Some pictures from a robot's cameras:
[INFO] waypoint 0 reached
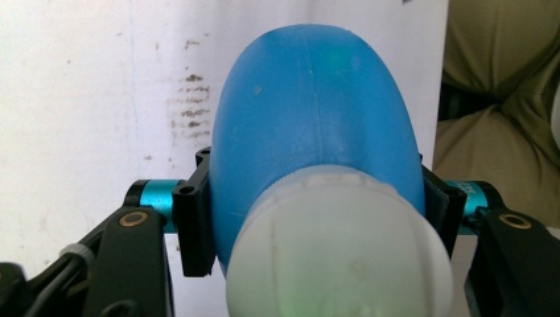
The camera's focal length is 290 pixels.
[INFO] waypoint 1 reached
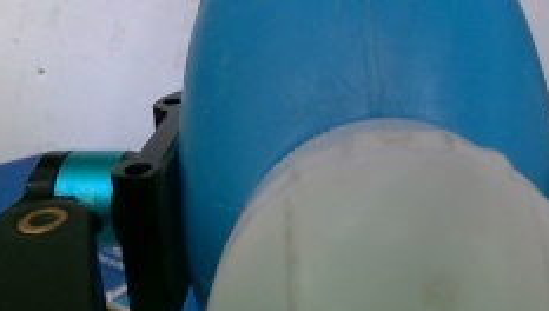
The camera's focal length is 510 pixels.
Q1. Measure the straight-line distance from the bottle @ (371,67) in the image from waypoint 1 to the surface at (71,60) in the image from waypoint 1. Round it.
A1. 37cm

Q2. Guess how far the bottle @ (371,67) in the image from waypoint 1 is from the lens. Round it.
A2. 8cm

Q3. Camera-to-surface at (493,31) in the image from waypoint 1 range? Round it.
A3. 8cm

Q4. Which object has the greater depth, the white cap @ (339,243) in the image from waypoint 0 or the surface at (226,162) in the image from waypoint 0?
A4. The surface at (226,162) in the image from waypoint 0

